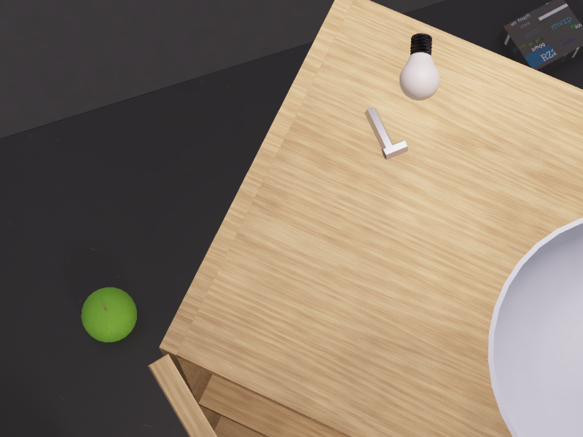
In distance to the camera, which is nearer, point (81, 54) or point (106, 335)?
point (106, 335)

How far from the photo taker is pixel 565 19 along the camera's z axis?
1427 mm

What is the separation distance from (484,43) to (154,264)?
0.50 m

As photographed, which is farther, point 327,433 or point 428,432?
point 327,433

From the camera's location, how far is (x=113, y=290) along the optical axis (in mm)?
1295

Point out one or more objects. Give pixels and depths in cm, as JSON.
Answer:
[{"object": "bulb", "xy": [420, 70], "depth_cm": 71.7}]

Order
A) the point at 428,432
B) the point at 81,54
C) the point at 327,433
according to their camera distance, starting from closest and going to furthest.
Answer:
the point at 428,432 → the point at 327,433 → the point at 81,54

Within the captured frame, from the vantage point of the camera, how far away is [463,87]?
74.2 cm

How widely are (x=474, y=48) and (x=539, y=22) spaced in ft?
2.34

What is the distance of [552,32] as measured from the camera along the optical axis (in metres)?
1.42

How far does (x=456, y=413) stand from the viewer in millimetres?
679

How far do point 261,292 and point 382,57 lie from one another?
17.6 centimetres

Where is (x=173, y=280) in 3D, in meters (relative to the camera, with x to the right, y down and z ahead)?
(-0.139, 0.073, 1.348)

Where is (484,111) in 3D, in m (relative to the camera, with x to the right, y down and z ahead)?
(0.125, -0.069, 0.737)

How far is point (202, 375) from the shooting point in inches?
33.08

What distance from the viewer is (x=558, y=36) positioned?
142.0 cm

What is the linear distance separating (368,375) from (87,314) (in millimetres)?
658

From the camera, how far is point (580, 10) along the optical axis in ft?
4.79
